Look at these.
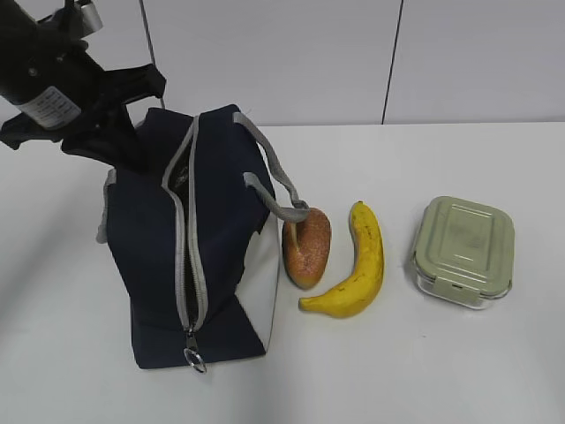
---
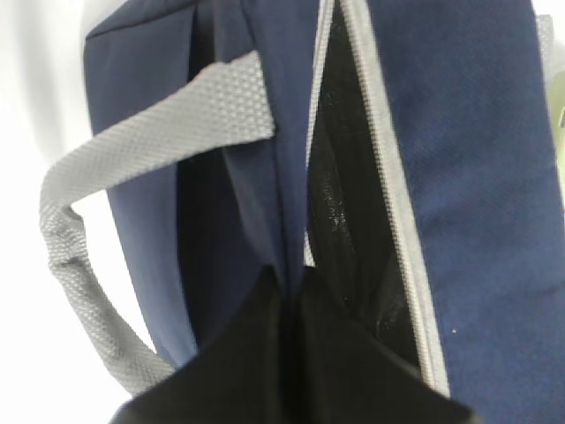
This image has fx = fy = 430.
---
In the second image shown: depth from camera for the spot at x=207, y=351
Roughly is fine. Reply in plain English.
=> The depth is 75 mm.
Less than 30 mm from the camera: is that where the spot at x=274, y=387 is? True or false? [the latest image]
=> False
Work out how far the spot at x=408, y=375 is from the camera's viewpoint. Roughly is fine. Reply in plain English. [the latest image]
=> It's roughly 69 mm from the lens.
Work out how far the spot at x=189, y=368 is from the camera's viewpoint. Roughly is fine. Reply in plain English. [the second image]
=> The camera is 69 mm from the spot at x=189, y=368.
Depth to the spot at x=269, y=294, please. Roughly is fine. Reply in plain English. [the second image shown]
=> Its depth is about 98 mm.
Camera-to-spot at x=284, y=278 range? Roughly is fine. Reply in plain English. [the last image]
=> Close to 105 mm.
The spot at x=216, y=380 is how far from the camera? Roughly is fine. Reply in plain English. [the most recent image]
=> About 65 mm from the camera.
